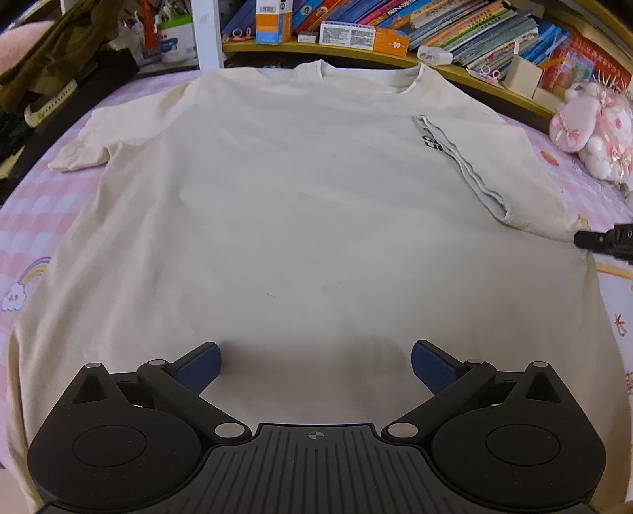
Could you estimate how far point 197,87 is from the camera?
Roughly 33.6 centimetres from the viewpoint.
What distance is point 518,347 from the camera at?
I'd say 15.6 centimetres.
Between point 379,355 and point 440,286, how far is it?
Estimated: 6.4 centimetres.
